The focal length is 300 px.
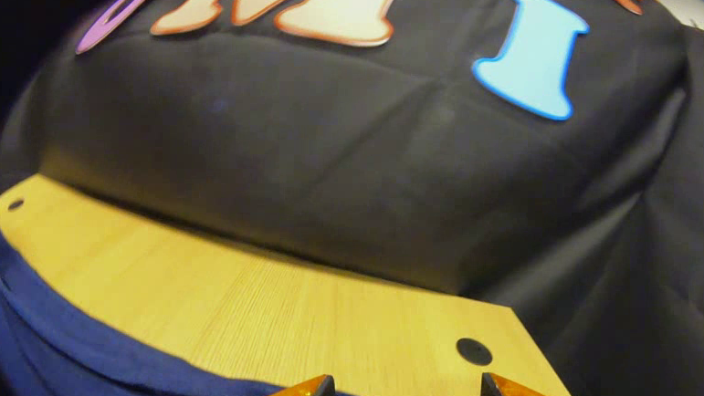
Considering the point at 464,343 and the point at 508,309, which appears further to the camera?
the point at 508,309

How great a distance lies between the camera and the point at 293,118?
349 millimetres

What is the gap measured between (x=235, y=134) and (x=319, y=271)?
0.816 feet

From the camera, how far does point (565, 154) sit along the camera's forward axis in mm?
381

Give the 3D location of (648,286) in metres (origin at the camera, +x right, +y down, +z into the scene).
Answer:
(0.635, 0.179, 0.356)

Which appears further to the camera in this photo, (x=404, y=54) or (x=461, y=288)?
(x=461, y=288)

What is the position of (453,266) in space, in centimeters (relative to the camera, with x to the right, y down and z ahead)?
(16.6, 12.6, 44.5)

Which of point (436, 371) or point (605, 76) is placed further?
point (605, 76)

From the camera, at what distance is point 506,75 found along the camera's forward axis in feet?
1.10

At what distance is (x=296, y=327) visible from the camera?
11.14 inches

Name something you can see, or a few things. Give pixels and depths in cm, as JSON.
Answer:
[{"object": "table", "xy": [237, 314], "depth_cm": 27.8}]

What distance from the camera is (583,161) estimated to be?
0.39 metres

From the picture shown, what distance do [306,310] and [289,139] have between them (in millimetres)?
236

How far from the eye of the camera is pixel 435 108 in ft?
1.15

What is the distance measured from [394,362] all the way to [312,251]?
0.22m

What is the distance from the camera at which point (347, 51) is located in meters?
0.32

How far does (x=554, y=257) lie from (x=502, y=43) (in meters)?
0.47

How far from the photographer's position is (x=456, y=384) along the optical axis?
234mm
